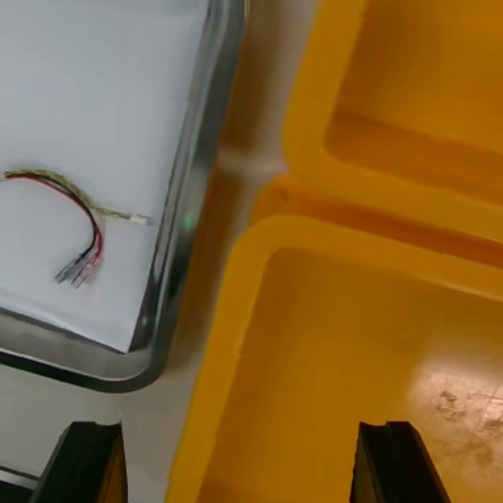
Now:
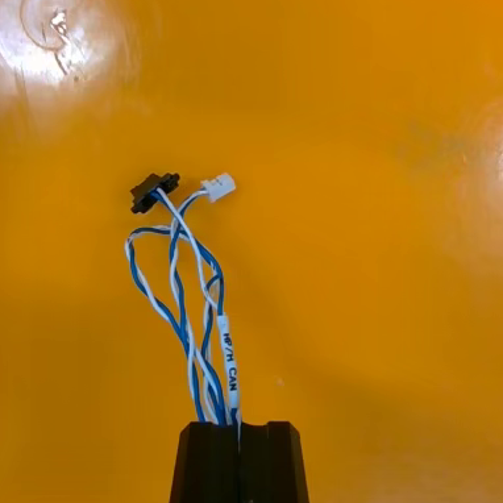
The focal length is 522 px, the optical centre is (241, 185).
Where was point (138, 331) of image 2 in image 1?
out of view
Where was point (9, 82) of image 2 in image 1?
out of view
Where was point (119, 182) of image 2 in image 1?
out of view
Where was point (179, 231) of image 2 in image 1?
out of view
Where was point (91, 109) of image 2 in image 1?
out of view
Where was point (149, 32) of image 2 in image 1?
out of view
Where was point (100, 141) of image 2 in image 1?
out of view
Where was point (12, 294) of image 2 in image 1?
out of view
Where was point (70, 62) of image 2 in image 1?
out of view
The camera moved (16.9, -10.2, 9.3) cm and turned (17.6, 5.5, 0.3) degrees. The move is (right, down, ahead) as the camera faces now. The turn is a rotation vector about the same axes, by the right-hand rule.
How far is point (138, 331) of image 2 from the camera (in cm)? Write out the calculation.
In image 1: out of view, so can't triangulate
Depth by eye ≈ 15.5 cm
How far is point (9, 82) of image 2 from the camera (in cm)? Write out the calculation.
In image 1: out of view, so can't triangulate
Depth by eye ≈ 15.1 cm
